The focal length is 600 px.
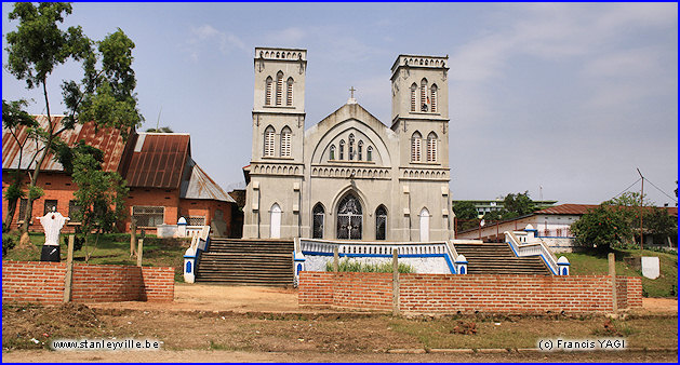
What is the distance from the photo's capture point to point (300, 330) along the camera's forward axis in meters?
11.1

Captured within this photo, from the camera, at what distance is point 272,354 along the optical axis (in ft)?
30.2

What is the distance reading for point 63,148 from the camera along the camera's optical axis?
90.2 feet

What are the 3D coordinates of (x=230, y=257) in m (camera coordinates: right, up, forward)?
(-4.50, -3.09, 24.56)

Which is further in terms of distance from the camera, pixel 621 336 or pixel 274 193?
pixel 274 193

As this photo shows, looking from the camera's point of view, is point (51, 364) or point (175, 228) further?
point (175, 228)

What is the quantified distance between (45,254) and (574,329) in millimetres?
12573

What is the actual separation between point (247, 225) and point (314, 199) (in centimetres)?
393

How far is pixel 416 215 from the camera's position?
110 feet

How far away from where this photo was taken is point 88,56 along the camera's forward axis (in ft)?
85.4

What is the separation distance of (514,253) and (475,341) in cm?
1835

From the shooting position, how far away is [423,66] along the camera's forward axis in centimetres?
3522

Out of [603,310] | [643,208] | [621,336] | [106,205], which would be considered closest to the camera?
[621,336]

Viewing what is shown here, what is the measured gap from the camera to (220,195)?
115 feet

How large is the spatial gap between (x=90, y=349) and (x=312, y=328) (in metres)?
3.97

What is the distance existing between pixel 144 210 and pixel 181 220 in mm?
5030

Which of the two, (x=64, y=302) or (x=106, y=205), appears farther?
(x=106, y=205)

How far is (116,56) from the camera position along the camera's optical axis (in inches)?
1032

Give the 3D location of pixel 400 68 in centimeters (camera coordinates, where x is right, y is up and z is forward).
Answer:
(355, 669, 3500)

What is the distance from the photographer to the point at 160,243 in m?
28.2

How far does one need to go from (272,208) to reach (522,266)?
1366 cm

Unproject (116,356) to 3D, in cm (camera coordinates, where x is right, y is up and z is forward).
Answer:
(-327, -255, 871)

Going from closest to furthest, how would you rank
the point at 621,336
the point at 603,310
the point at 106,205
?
the point at 621,336 < the point at 603,310 < the point at 106,205
